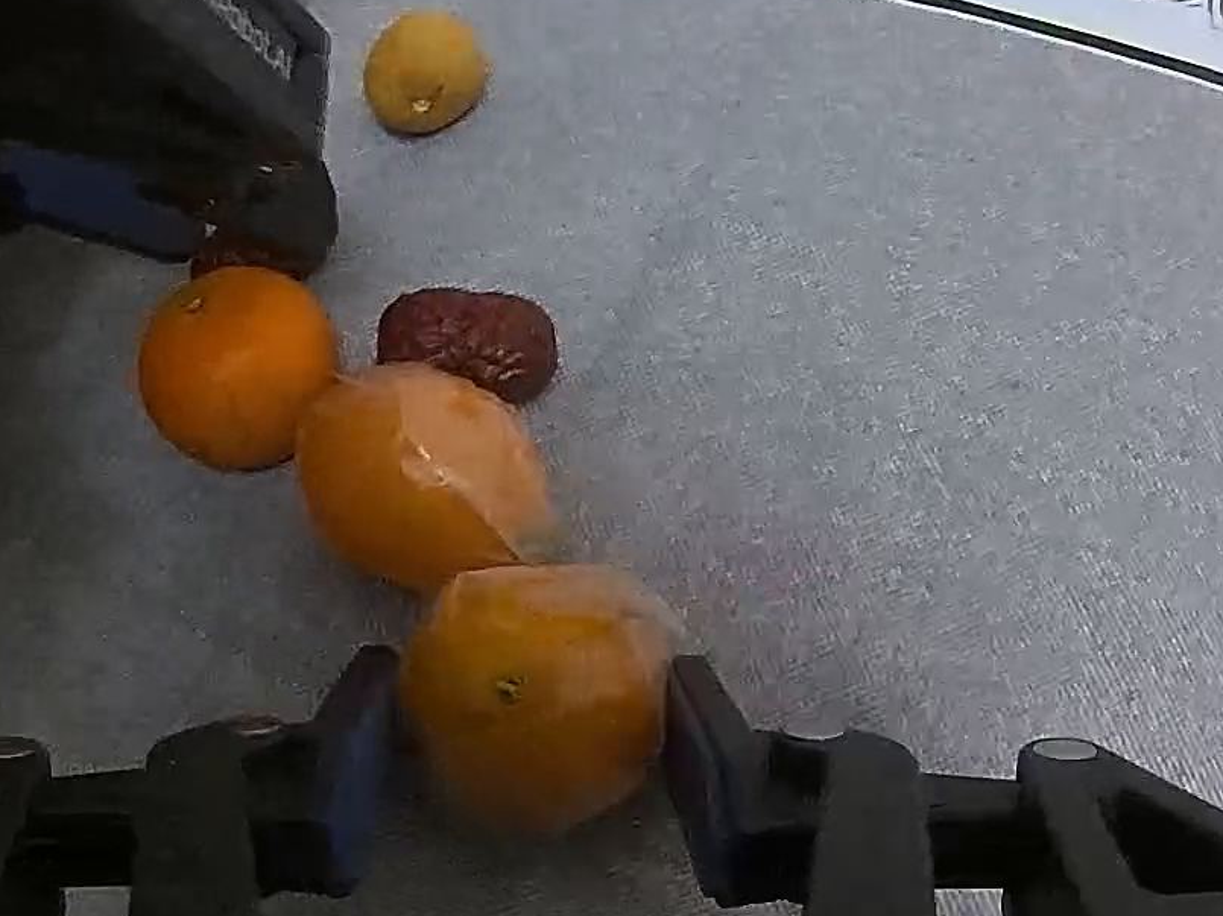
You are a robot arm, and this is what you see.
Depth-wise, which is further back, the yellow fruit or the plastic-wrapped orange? the yellow fruit
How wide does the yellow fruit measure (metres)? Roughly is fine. ~0.03 m
